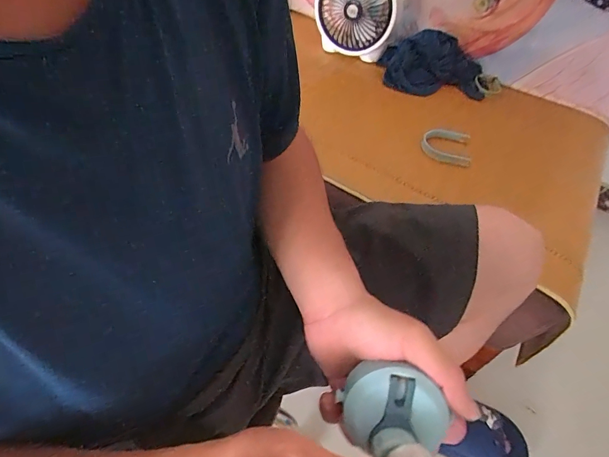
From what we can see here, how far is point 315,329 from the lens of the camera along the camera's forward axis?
0.322m

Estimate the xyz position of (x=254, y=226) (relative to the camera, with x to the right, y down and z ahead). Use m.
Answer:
(-0.050, -0.002, 0.372)

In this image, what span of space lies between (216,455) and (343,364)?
121 mm

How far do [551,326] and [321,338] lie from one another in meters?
0.438

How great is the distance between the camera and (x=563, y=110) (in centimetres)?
95.5

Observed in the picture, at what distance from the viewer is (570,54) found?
933 millimetres

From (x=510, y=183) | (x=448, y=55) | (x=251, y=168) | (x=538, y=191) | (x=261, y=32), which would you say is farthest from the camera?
(x=510, y=183)

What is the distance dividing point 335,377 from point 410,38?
0.900 meters

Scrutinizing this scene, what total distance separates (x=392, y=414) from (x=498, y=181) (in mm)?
1171

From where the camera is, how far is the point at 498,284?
455 millimetres

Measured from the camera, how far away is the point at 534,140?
1073 millimetres

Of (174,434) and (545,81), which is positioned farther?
(545,81)

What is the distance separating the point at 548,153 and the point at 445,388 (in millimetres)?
1008

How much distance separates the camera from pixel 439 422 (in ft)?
0.881

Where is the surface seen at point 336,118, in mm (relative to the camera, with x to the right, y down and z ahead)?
(89, -306, 1038)

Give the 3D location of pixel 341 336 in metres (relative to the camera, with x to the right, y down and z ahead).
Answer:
(0.030, 0.088, 0.304)

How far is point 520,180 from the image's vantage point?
1.147 m

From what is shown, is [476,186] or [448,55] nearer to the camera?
[448,55]

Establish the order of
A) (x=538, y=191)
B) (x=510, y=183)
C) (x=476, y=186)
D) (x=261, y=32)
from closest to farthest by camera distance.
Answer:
(x=261, y=32), (x=538, y=191), (x=510, y=183), (x=476, y=186)

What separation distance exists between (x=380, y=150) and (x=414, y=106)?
0.139 meters

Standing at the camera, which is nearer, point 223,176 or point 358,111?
point 223,176

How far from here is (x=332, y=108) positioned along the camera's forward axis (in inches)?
40.76

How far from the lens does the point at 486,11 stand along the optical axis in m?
0.896
